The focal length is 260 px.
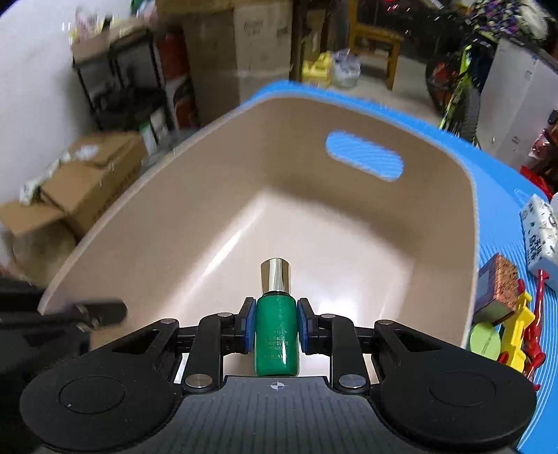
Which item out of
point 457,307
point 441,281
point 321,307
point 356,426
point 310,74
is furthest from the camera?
point 310,74

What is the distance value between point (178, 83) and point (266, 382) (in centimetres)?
113.4

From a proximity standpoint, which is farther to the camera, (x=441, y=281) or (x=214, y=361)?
(x=441, y=281)

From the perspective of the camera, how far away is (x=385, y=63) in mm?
1900

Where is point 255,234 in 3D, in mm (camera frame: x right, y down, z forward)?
(-25, -11, 275)

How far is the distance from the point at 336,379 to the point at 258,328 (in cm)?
6.2

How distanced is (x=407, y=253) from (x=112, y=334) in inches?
11.12

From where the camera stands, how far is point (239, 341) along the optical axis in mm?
91

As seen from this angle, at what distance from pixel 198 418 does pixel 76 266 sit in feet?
0.434

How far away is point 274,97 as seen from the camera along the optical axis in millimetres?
218

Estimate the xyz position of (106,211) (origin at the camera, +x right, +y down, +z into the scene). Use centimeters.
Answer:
(-58.4, -11.2, 73.7)

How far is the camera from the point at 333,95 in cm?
46.6

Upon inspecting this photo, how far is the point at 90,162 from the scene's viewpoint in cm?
69.9

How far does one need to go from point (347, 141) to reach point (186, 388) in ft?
1.309

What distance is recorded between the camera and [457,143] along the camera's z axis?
0.399 m

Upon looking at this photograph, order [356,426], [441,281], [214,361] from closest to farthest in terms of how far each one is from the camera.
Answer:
[356,426] < [214,361] < [441,281]

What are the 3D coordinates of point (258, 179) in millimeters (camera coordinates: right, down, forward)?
(-23, -72, 280)

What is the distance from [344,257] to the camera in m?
0.260

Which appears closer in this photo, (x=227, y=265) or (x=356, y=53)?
(x=227, y=265)

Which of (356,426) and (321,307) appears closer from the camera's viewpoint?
(356,426)

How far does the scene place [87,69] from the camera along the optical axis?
0.664 metres

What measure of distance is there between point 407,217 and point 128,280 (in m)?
0.261

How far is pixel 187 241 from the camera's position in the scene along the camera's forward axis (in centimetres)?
22.0
